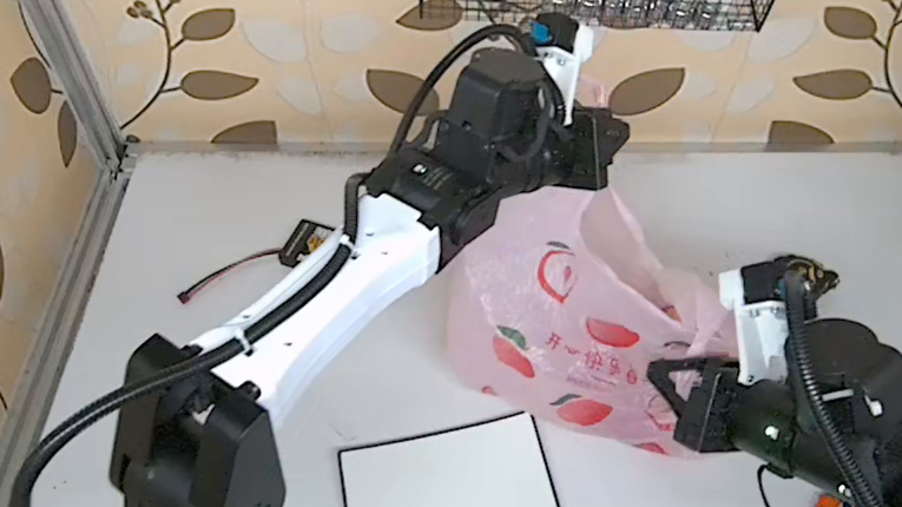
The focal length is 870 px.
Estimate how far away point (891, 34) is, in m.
1.12
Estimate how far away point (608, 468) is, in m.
0.92
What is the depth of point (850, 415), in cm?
54.0
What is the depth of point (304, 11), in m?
1.09
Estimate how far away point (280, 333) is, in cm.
52.3
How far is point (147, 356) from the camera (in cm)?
50.7
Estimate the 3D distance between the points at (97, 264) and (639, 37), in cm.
76.8
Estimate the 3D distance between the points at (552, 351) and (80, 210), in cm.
74.8
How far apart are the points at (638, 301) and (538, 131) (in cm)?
21.8
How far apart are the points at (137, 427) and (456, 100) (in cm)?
30.9
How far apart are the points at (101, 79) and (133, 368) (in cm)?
80.9
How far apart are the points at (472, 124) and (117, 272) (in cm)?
67.4
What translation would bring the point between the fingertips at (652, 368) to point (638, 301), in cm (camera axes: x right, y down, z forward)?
-0.2, -5.3, 5.4
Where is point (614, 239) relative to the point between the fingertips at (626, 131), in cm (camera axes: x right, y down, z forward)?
-0.4, 10.2, 4.2
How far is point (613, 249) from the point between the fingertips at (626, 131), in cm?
11.9
